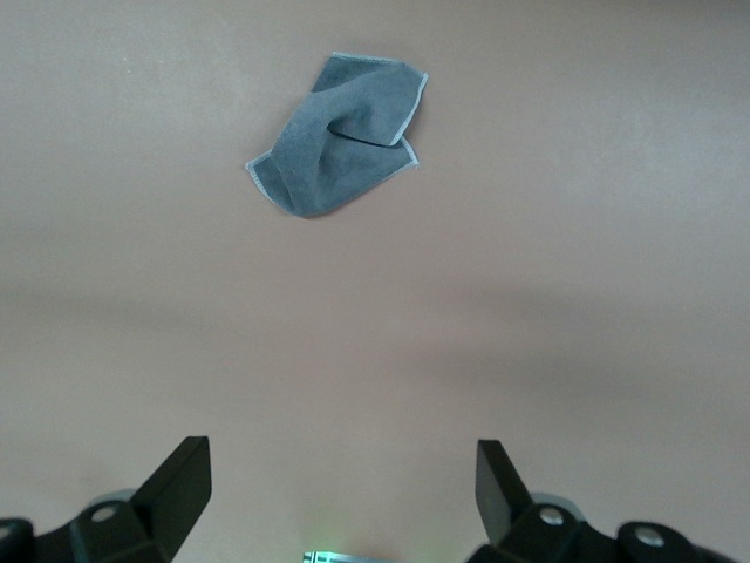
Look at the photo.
How wide should I open the fingers to get around the towel?
A: 0.132 metres
B: 0.088 metres

A

Please tell me how long the towel is.
A: 0.115 metres
B: 0.213 metres

B

How far into the scene is the towel, counting from the camera?
A: 0.516 metres
B: 0.254 metres

A

